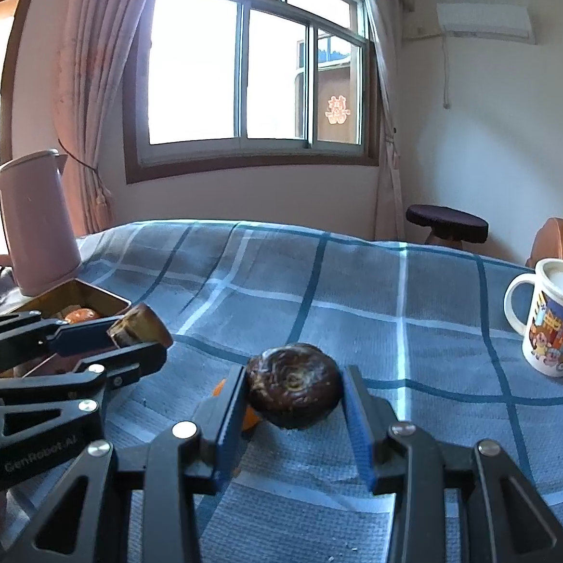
[request] Counting pixel columns from the left edge, does the pink kettle come after the middle column?
a. yes b. no
[reply] b
[request] To centre the pink kettle in the photo, should the camera be panned right or left?
a. left b. right
[reply] a
[request] Which of the pink kettle or the brown fruit at (296, 385) has the larger y coordinate if y increases upward in the image?
a. the brown fruit b. the pink kettle
[reply] b
[request] To bring the camera into contact with one of the pink kettle or the brown fruit at (296, 385), which needs more travel?
a. the pink kettle b. the brown fruit
[reply] a
